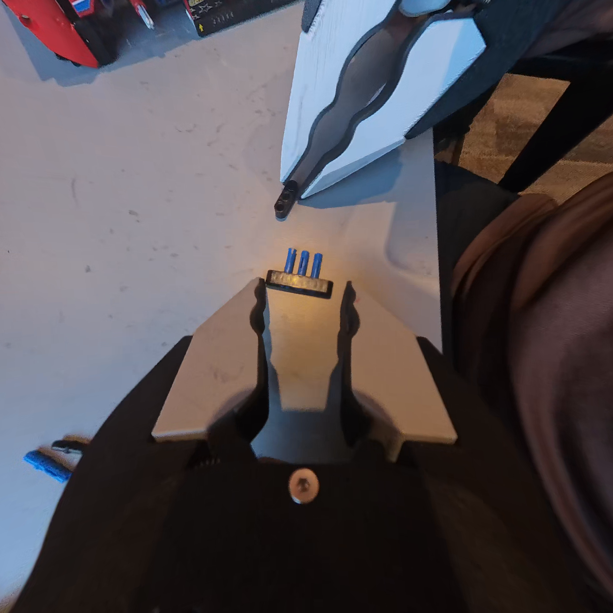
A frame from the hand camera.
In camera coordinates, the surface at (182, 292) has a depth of one hundred fifty-two millimetres.
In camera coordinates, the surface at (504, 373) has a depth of one hundred eighty-five millimetres.
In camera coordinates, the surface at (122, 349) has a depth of one hundred forty-five millimetres.
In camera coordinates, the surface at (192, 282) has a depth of one hundred fifty-four millimetres.
